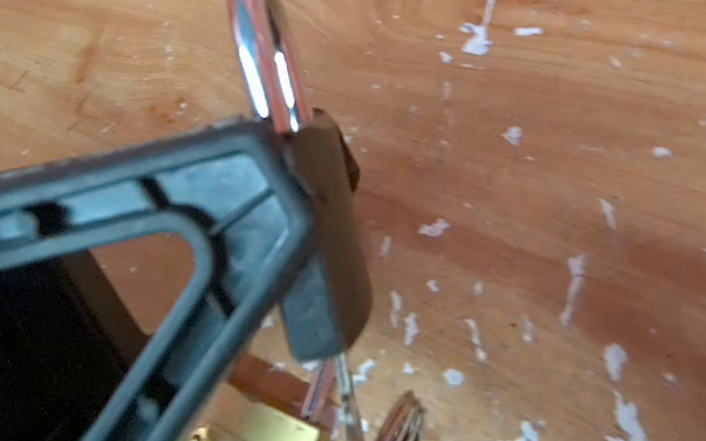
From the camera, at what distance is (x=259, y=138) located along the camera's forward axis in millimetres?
66

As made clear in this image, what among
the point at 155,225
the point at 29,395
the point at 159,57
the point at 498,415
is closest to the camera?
the point at 155,225

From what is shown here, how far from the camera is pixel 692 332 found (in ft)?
0.568

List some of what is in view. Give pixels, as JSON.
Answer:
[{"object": "key", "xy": [343, 399]}]

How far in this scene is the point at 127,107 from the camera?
1.037 ft

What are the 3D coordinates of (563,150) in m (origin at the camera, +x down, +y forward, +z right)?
(-0.025, 0.204, 0.076)

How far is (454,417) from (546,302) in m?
0.047

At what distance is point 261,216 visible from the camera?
0.225ft

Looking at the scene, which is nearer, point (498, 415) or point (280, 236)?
point (280, 236)

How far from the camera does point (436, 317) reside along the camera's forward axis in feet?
0.683

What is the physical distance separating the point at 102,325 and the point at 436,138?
0.149 meters

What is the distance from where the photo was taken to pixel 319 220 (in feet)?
0.228

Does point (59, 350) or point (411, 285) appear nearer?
point (59, 350)

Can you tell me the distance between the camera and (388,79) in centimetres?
24.6

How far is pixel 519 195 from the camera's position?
207mm

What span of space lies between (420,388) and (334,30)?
6.15 inches

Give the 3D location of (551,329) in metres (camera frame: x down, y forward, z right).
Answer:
(0.032, 0.190, 0.065)
